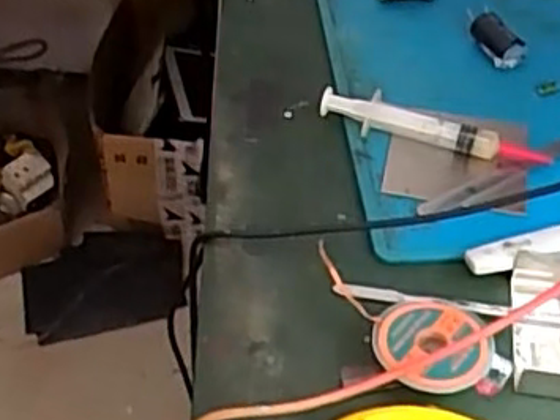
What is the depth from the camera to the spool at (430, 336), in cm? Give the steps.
Opposite edges: (371, 346), (493, 346)
Real size across the line of sight ≈ 4.8 cm
Size in the image = 493 - 371 = 122 px
Focal length ≈ 910 px
Depth = focal length × real size / size in the image = 910 × 4.8 / 122 = 35.8 cm
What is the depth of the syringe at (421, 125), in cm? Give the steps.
Opposite edges: (320, 99), (551, 163)
Real size across the line of sight ≈ 12.0 cm
Size in the image = √((551 - 320)² + (163 - 99)²) = 240 px
Depth = focal length × real size / size in the image = 910 × 12.0 / 240 = 45.5 cm
